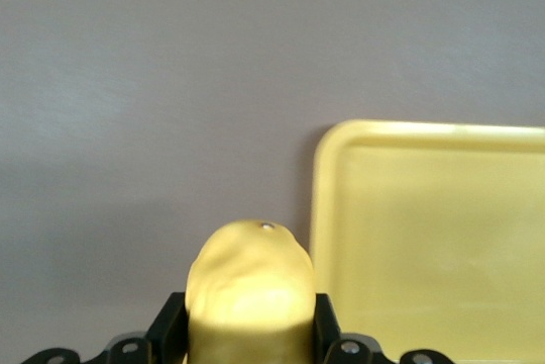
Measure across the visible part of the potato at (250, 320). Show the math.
Real size ≈ 4.6 cm
Edge pixels: (188, 320), (312, 320)
Apparent size = 312 − 188 = 124 px
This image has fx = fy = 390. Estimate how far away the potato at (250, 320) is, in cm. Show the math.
Distance from the camera = focal length × real size / apparent size = 390 × 4.6 / 124 = 14.5 cm
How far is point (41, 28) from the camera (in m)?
0.333
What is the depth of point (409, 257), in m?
0.374
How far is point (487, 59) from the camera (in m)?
0.348
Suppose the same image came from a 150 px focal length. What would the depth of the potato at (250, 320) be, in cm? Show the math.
Distance from the camera = focal length × real size / apparent size = 150 × 4.6 / 124 = 5.6 cm
